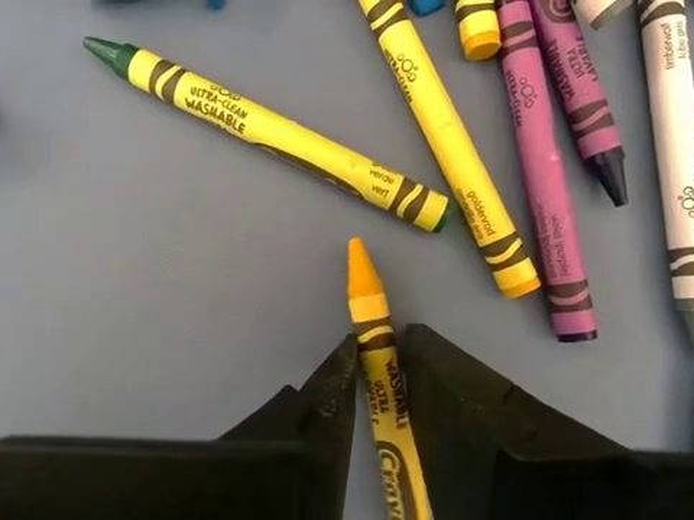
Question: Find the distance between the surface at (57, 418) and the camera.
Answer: 10.4 cm

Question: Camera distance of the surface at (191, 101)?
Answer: 10.3 cm

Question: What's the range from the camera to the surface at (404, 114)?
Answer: 11.2 cm

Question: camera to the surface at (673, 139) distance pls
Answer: 10.9 cm

